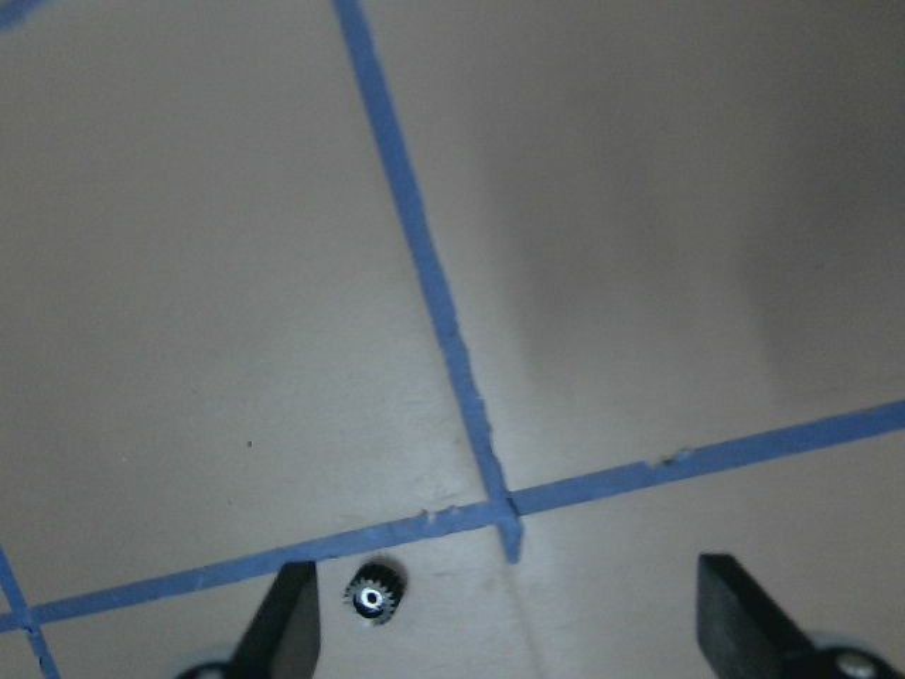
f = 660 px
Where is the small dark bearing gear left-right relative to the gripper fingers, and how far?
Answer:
4.8 centimetres to the left
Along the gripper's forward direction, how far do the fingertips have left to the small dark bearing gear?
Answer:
12.3 centimetres
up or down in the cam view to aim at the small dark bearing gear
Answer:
down
